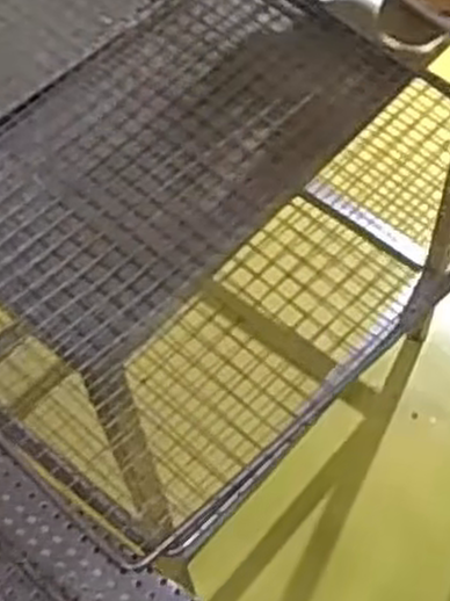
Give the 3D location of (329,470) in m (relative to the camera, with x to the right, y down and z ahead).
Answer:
(0.190, 0.308, 1.634)

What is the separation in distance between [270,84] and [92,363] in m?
0.35

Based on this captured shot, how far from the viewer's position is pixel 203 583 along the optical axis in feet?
4.89

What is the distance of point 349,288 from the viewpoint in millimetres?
810

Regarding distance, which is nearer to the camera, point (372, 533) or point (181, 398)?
point (181, 398)

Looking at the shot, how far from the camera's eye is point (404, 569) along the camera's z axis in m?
1.52

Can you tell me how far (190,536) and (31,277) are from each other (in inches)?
11.45

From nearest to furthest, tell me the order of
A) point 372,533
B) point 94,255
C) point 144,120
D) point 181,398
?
1. point 181,398
2. point 94,255
3. point 144,120
4. point 372,533

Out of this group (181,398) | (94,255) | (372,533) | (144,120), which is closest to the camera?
(181,398)

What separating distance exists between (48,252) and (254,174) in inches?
8.25

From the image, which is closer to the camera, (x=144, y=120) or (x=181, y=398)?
(x=181, y=398)

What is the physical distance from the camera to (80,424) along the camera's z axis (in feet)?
2.47

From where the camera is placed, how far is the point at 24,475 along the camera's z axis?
725 mm

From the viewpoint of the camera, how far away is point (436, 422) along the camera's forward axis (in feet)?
5.42

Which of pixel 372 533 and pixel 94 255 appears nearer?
pixel 94 255

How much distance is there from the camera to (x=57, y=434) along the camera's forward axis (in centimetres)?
74.5

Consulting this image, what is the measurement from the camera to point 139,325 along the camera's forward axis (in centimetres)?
80.3

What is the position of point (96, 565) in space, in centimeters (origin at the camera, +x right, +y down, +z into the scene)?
(-9.8, 20.2, 68.3)

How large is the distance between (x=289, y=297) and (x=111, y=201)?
19.8 cm

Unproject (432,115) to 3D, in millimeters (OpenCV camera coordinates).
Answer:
(201, -177, 912)

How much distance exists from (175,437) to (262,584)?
0.85m

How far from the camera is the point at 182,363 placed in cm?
78.0

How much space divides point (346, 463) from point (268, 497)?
0.16 meters
